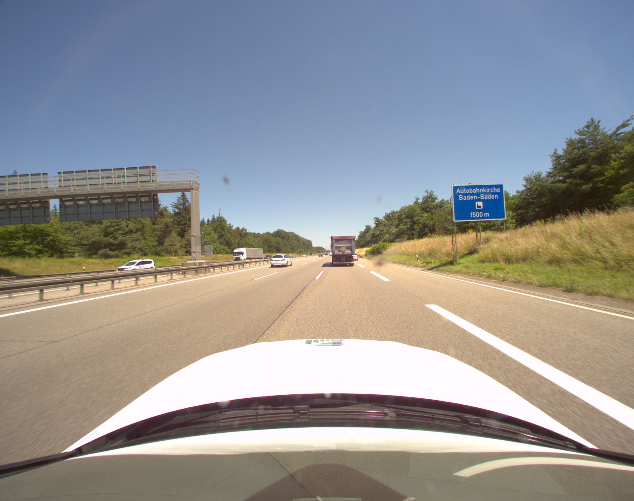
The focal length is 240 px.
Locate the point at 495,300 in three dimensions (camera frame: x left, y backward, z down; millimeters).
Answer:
(-5339, -7258, 1535)

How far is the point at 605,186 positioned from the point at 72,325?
139 feet

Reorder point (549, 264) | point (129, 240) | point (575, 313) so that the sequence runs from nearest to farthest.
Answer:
1. point (575, 313)
2. point (549, 264)
3. point (129, 240)

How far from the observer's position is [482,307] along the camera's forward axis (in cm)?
630

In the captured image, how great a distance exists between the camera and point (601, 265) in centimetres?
877

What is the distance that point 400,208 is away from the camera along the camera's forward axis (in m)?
72.4

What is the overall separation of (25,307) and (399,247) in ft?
130

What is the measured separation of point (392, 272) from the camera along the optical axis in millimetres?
17381

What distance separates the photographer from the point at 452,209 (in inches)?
705

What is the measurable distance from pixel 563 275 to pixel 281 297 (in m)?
10.8

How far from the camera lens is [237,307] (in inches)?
272

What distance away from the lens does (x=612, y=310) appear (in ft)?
19.2

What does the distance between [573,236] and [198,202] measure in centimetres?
2442

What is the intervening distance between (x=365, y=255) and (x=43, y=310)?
64259 millimetres

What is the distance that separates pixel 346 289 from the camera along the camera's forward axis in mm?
9938

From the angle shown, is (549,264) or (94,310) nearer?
(94,310)

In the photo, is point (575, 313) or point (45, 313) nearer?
point (575, 313)

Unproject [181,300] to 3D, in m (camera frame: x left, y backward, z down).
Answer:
(4.85, -8.22, 1.74)

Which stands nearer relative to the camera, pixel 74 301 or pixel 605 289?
pixel 605 289

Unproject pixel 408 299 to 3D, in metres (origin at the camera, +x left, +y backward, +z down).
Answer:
(-2.75, -7.52, 1.58)

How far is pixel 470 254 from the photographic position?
19.0 m

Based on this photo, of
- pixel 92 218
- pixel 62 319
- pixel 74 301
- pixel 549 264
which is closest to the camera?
pixel 62 319

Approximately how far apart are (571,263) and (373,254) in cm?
4249
